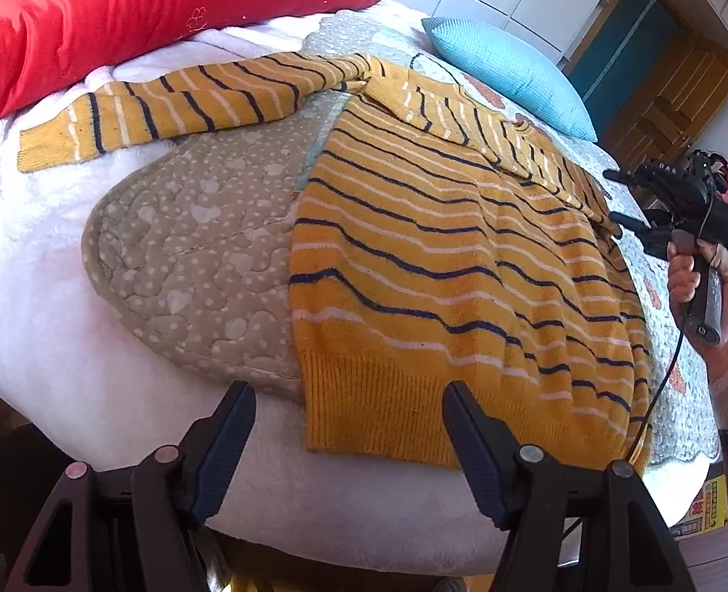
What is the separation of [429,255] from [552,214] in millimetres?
197

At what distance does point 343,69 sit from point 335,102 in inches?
1.86

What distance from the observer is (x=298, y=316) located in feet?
0.501

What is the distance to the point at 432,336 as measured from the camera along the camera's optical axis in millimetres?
175

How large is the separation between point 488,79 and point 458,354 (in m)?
0.654

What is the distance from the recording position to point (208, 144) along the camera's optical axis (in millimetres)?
210

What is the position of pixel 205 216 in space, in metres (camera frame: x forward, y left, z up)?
(0.175, 0.091, 0.046)

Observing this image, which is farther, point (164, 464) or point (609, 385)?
point (609, 385)

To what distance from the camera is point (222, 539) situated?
0.363ft

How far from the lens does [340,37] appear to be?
44.2 cm

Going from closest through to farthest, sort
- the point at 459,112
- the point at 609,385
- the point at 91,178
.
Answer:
the point at 91,178 < the point at 609,385 < the point at 459,112

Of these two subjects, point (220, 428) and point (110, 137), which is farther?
point (110, 137)

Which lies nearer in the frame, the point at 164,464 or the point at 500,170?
the point at 164,464

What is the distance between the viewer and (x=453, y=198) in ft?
0.856

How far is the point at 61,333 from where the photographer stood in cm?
11.1

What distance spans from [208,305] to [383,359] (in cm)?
8.5

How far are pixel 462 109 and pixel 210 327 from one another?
39.2 cm

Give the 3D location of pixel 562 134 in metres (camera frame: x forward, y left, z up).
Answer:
(0.633, -0.476, 0.381)

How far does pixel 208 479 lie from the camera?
6.6 centimetres

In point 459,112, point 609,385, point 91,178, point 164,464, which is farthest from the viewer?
point 459,112

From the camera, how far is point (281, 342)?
0.488ft

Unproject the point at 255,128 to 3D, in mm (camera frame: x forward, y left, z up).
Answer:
(239, 87, 136)
